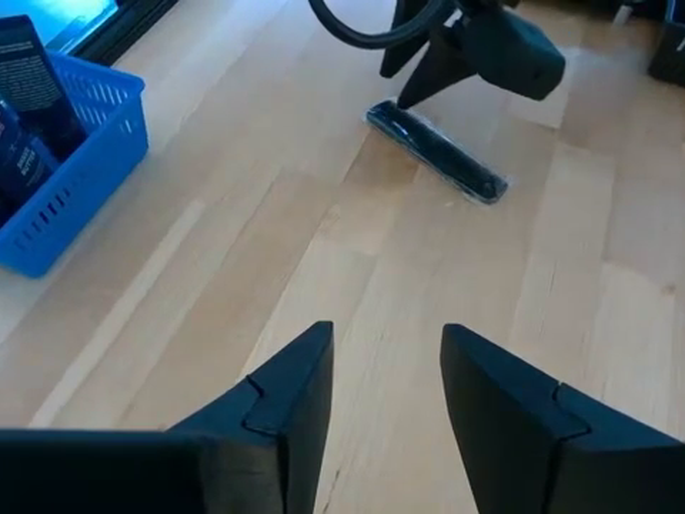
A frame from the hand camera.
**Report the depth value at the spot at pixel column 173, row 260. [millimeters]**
Depth: 305mm.

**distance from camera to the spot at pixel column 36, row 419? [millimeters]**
251mm or so.

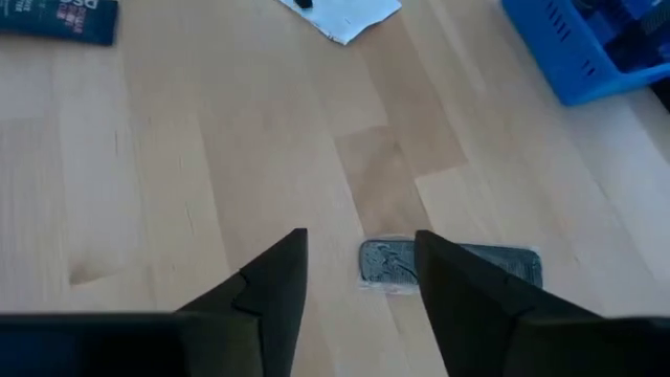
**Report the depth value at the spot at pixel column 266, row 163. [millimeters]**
Depth: 244mm.

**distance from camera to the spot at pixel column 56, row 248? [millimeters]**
214mm or so.

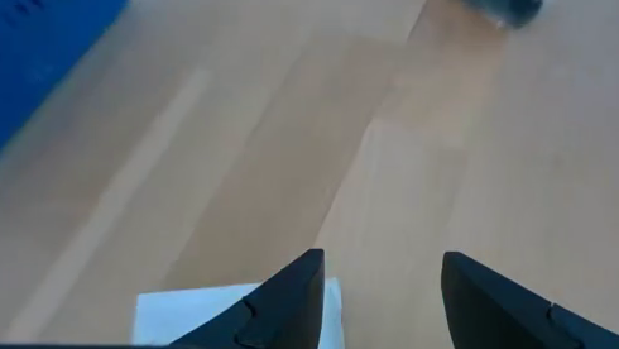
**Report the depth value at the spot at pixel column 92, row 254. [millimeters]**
Depth: 171mm.

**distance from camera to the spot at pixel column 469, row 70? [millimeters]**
200mm or so.

